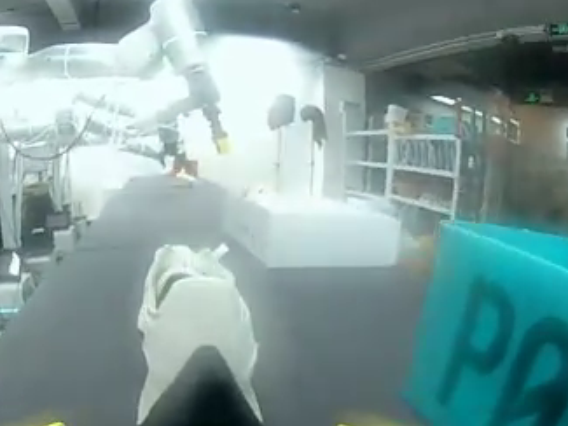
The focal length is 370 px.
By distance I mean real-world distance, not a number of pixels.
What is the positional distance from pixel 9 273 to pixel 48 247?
0.58 m

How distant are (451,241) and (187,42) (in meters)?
0.67

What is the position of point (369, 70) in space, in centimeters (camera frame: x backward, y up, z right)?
(-517.0, 215.9, 134.1)

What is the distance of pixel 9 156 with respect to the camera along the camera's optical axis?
5.720 feet

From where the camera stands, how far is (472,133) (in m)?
3.33

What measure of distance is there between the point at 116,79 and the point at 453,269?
2.928ft

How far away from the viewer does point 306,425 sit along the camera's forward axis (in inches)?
9.82

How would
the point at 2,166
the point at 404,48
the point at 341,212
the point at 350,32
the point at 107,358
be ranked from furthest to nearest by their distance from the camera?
the point at 350,32 → the point at 404,48 → the point at 2,166 → the point at 341,212 → the point at 107,358

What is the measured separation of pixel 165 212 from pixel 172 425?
3.621 feet

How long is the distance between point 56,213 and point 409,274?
3.50 m

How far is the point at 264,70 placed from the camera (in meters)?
4.81

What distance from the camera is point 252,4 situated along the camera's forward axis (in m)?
4.32

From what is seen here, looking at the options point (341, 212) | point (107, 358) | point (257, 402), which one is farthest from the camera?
point (341, 212)

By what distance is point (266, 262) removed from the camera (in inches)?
25.90

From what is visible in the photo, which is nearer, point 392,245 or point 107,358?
point 107,358

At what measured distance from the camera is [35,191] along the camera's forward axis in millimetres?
3355

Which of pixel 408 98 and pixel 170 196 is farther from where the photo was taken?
pixel 408 98

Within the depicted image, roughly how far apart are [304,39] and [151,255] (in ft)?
16.28

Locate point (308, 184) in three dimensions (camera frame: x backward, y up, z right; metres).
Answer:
(-5.306, 0.419, 0.354)

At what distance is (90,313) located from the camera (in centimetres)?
40.4

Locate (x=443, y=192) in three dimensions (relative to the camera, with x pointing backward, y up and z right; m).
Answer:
(-3.704, 0.288, 1.704)

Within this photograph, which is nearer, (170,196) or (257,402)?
(257,402)

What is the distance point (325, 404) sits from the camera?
278 millimetres
